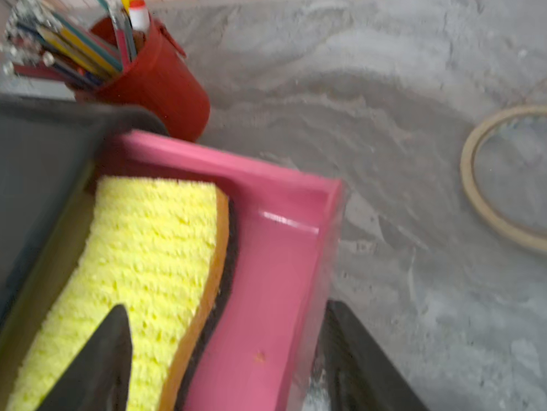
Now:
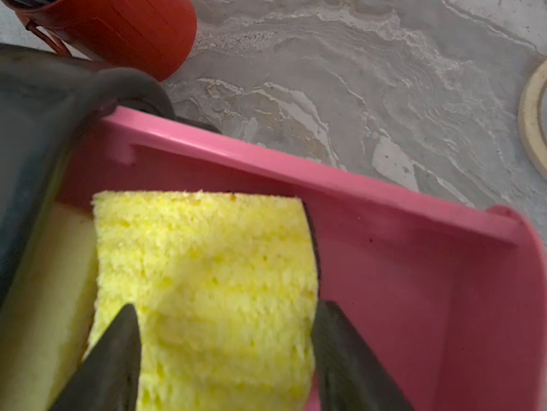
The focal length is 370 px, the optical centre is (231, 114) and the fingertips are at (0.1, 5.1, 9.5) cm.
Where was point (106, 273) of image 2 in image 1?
[95, 224]
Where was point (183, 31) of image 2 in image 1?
[197, 111]
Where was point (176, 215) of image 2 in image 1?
[141, 191]
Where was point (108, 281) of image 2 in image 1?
[96, 229]
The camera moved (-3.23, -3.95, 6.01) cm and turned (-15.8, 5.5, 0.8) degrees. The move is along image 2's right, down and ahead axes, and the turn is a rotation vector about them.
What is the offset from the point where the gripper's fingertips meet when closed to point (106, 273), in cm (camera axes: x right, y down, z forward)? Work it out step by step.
In image 1: (95, 224)
Lens distortion: small
With the camera's turn undone = (95, 224) rotated by (15.8, -5.5, -0.8) degrees = (61, 123)
Disparity in y = 123 - 273 = -150 px
Pixels from centre = 123 - 114 = 9 px
Depth = (focal length * move down - pixels from centre * move ahead) / disparity = (370 * (-3.95) - 9 * 6.01) / (-150) = (-1461.5 - 54.09) / (-150) = -1515.59 / (-150) = 10.1 cm
Right of the camera ~ -3.4 cm
Down from the camera ~ 4.0 cm
Offset = (right, down, depth) - fingertips = (-3.4, 4.0, 10.1) - (0.1, 5.1, 9.5) = (-3.5, -1.1, 0.6) cm
If I closed now, would that point be between the fingertips? maybe
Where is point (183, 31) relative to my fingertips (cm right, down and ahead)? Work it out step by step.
In image 1: (197, 111)
Lens distortion: small
With the camera's turn undone = (197, 111) rotated by (15.8, -5.5, -0.8) degrees = (158, 6)
Disparity in x = 158 - 183 = -25 px
Pixels from centre = 158 - 231 = -73 px
Depth = (focal length * move right - pixels from centre * move ahead) / disparity = (370 * (-3.23) - (-73) * 6.01) / (-25) = (-1195.1 - (-438.73)) / (-25) = -756.37 / (-25) = 30.3 cm
Right of the camera ~ -3.9 cm
Down from the camera ~ -6.3 cm
Offset = (right, down, depth) - fingertips = (-3.9, -6.3, 30.3) - (0.1, 5.1, 9.5) = (-4.0, -11.4, 20.8) cm
If I closed now, would that point be between the fingertips? no
